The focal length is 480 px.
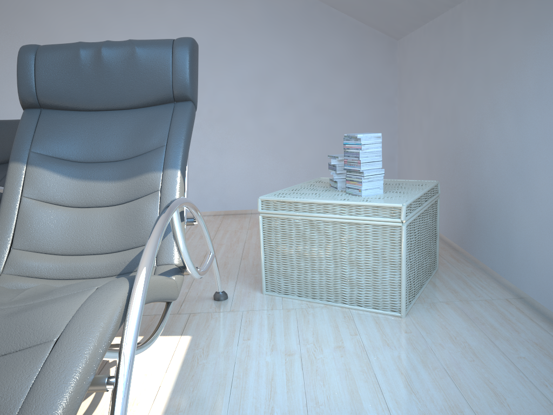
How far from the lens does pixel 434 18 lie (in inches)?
129

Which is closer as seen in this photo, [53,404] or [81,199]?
[53,404]

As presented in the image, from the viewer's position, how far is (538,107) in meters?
2.05

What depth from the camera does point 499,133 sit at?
2.41 metres

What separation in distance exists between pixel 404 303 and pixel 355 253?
303 mm

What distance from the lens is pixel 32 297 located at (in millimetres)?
1121

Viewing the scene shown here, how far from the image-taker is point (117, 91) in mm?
1987

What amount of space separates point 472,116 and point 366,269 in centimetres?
120

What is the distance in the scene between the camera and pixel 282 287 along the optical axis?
242cm

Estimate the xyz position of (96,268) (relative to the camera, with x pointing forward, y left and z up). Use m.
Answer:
(1.67, 0.63, -0.21)

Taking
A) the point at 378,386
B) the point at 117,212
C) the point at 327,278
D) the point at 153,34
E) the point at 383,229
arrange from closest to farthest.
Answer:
the point at 378,386 → the point at 117,212 → the point at 383,229 → the point at 327,278 → the point at 153,34

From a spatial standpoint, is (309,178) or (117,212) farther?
(309,178)

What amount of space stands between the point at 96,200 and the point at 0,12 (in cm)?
339

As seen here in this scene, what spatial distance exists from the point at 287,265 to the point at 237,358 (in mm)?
663

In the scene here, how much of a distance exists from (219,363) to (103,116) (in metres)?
1.10

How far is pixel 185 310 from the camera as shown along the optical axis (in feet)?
7.59

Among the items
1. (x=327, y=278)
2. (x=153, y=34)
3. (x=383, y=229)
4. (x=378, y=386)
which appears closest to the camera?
(x=378, y=386)

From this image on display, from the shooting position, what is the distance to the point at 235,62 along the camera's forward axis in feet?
14.0

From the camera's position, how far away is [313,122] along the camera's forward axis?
14.4 feet

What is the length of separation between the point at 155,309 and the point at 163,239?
795 millimetres

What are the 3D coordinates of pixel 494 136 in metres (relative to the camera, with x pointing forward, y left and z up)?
(2.46, -1.12, 0.36)

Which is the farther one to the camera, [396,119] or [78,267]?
[396,119]

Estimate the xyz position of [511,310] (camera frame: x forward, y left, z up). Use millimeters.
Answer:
(2145, -1054, -461)
